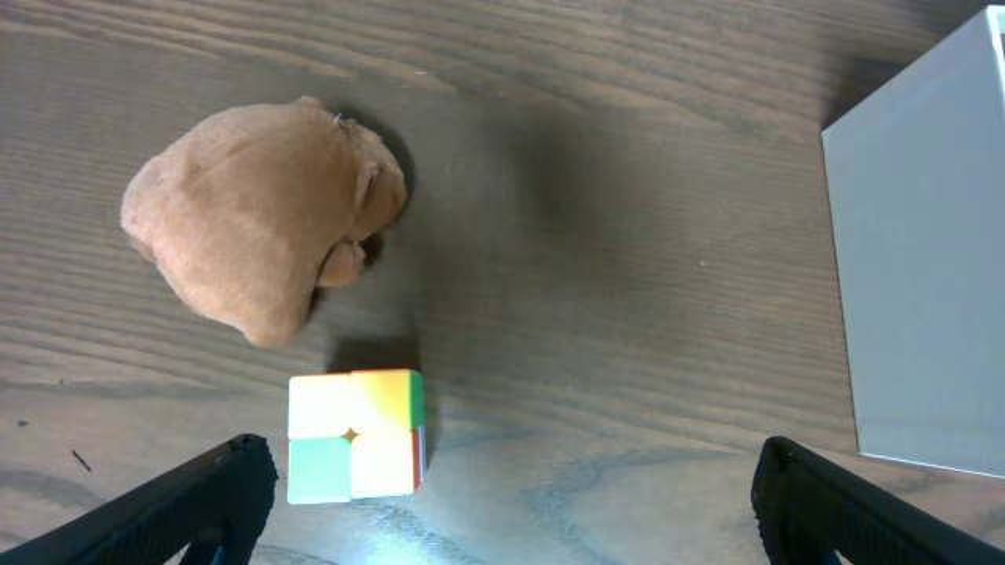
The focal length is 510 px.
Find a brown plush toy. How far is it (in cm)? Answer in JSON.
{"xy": [259, 212], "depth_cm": 19.0}
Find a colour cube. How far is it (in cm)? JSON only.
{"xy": [357, 435], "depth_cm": 20.4}
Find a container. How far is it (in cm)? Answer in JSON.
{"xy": [927, 267], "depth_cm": 22.1}
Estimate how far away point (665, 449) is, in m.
0.26
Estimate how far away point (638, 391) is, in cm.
26.3
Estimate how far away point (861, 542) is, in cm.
6.6
